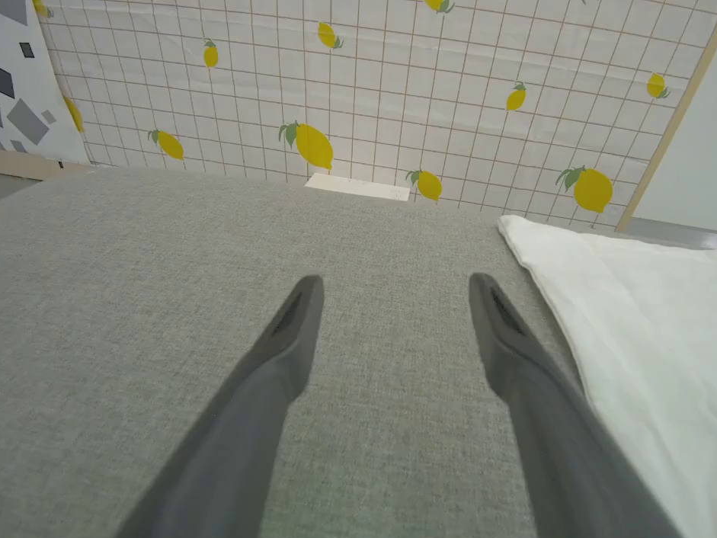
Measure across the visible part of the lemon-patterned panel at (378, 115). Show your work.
Real span ≈ 126.1 cm
Endpoints: (83, 115), (681, 115)
Apparent span = 681 - 83 = 598 px
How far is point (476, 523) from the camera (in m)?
0.122
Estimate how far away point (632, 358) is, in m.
0.184
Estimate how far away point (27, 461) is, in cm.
12.5
